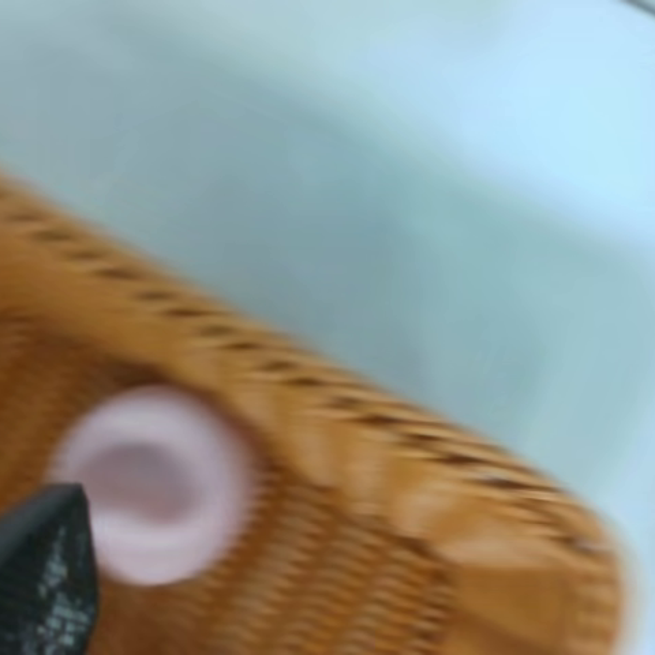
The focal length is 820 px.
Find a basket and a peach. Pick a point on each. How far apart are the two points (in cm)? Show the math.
Basket: at (389, 526), depth ≈ 31.3 cm
Peach: at (154, 481), depth ≈ 28.6 cm
Gap across the image ≈ 8.5 cm
Depth gap = 31.3 - 28.6 = 2.7 cm
Distance = √(gap across the image² + depth gap²) = √(8.5² + 2.7²) = 8.9 cm
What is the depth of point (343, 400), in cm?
23.6
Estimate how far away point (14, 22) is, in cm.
35.0
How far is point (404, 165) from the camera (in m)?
0.340
